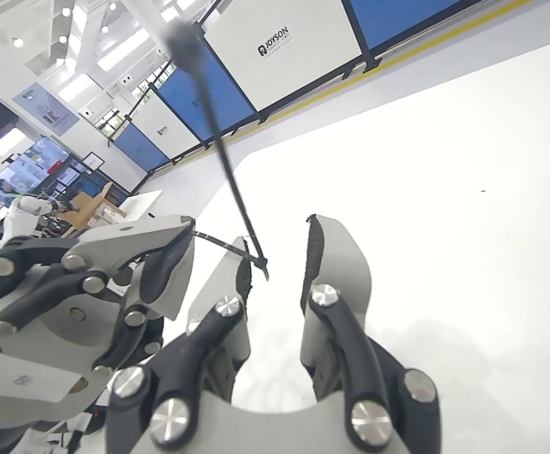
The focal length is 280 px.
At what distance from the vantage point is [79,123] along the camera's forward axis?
4.419 meters

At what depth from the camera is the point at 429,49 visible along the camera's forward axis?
1.785 meters

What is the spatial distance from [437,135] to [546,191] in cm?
14.2

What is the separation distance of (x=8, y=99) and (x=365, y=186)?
5.607m

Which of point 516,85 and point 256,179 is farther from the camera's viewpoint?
point 256,179

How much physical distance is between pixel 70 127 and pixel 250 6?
3.691 metres

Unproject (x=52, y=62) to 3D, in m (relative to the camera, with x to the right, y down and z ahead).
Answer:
(-3.928, -2.887, 4.896)

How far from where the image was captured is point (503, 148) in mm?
251

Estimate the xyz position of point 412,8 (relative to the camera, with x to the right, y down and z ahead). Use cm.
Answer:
(95.7, -149.5, 188.9)

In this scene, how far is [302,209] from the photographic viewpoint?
39.0cm

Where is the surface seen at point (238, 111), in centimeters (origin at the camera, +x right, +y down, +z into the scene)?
(-39.9, -134.7, 320.1)

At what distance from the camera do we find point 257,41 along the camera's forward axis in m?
2.489

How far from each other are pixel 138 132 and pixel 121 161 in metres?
0.826

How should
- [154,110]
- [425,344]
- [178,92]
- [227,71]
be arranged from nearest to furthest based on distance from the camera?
[425,344]
[227,71]
[178,92]
[154,110]

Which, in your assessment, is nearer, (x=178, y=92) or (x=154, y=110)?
(x=178, y=92)

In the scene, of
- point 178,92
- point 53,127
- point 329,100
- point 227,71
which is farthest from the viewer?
point 53,127

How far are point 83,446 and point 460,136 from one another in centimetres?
228.4

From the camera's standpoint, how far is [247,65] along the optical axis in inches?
106.52

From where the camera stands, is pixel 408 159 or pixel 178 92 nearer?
pixel 408 159

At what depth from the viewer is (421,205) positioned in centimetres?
26.5

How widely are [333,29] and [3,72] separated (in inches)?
183.62

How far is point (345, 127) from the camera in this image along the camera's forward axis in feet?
1.567

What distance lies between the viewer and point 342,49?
2256 millimetres
